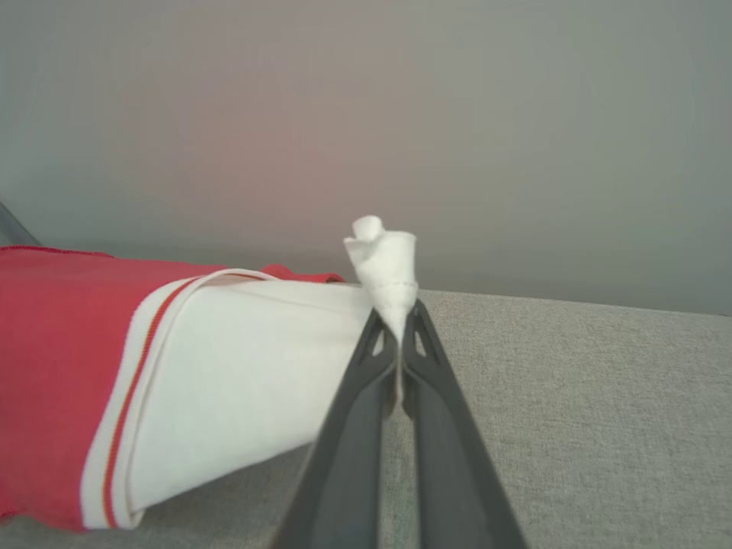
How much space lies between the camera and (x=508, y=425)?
0.628 feet

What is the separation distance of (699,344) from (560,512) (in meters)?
0.158

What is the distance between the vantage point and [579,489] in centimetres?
16.9

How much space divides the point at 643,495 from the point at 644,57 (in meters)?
0.291

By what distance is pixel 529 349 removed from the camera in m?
0.226

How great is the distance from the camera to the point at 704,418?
0.627 feet

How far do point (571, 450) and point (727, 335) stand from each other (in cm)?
15.7

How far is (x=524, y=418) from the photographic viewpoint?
19.4 cm

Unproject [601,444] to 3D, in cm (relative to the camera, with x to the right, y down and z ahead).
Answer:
(12.0, 8.7, 18.3)

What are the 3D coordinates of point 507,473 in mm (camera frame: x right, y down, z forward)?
(67, 95, 174)

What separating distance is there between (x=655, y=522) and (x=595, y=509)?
2.6 cm

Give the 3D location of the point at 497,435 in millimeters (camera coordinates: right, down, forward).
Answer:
(67, 82, 188)

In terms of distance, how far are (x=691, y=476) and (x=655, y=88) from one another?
0.896 ft

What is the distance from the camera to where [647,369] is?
0.704ft

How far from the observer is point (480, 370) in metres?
0.216

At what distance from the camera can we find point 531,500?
16.6 cm

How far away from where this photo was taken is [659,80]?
269 mm
